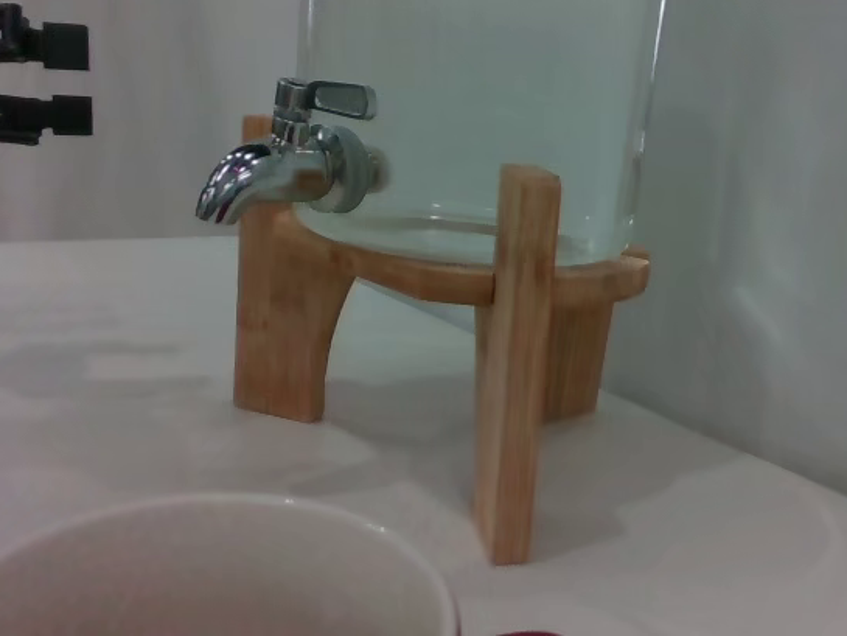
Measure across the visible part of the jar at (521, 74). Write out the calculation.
True span ≈ 14.0 cm
Opposite edges: (299, 71), (651, 77)
Apparent span = √((651 - 299)² + (77 - 71)²) = 352 px
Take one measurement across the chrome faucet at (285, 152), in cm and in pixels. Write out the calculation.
True span ≈ 4.3 cm
Opposite edges: (282, 79), (287, 201)
Apparent span = √((287 - 282)² + (201 - 79)²) = 122 px
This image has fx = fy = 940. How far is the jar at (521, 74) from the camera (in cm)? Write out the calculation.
Distance = focal length · true span / apparent span = 940 · 14.0 / 352 = 37.4 cm
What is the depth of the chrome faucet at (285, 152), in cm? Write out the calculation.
Distance = focal length · true span / apparent span = 940 · 4.3 / 122 = 33.1 cm
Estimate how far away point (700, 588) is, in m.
0.35
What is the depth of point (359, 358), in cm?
56.7
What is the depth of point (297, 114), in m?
0.34
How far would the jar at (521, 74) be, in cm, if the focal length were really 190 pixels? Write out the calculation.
Distance = focal length · true span / apparent span = 190 · 14.0 / 352 = 7.6 cm
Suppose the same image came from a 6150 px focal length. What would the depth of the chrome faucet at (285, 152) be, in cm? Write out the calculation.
Distance = focal length · true span / apparent span = 6150 · 4.3 / 122 = 216.8 cm
